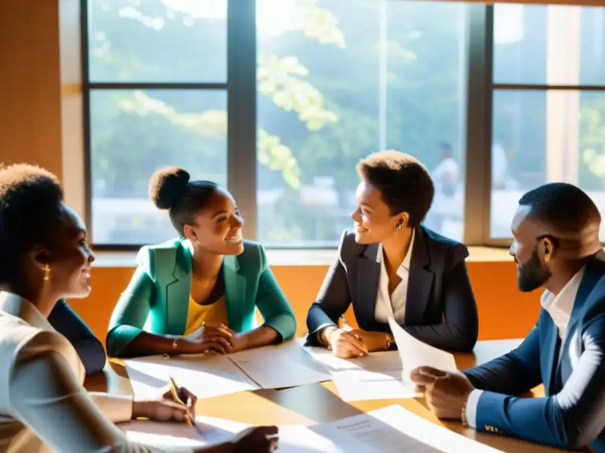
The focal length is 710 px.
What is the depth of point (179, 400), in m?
1.611
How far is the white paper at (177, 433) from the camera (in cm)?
150.8
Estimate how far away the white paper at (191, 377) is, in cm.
193.8
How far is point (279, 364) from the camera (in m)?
2.037
